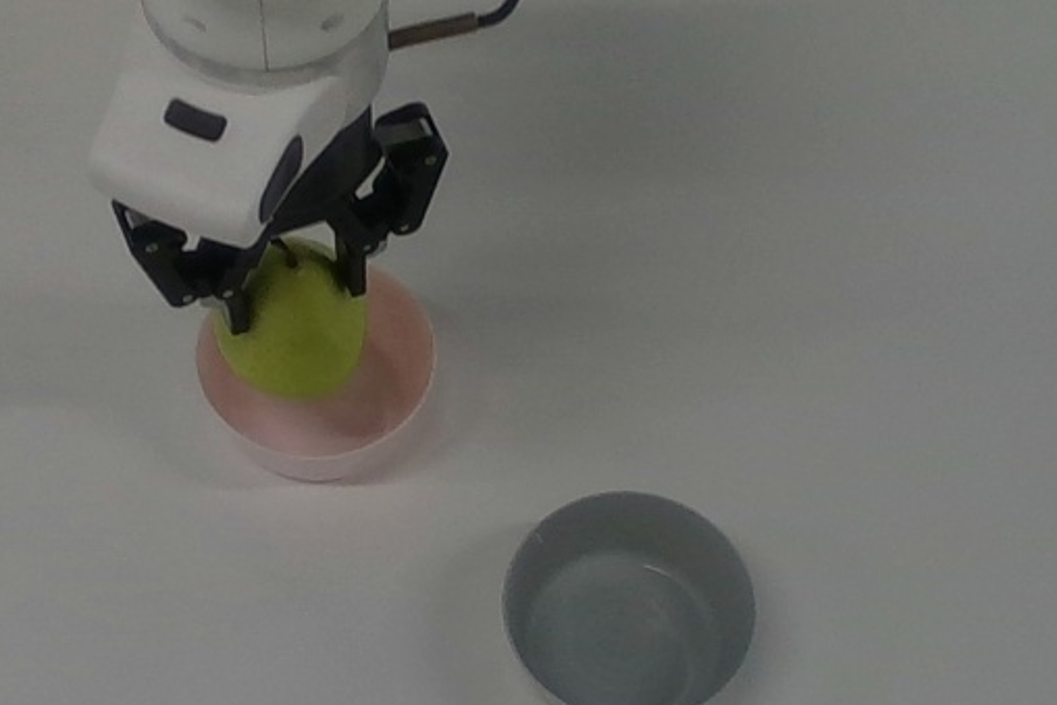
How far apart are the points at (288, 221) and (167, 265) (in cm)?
5.4
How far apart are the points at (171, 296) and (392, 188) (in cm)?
10.9
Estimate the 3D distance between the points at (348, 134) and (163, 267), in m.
0.114
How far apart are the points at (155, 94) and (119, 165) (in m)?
0.028
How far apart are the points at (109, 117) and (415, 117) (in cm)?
17.1
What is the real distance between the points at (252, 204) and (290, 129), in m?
0.029
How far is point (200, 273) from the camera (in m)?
0.799
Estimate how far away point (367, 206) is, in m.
0.818
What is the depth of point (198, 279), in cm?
80.0
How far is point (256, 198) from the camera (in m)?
0.639
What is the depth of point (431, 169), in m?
0.785
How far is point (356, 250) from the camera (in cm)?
81.9
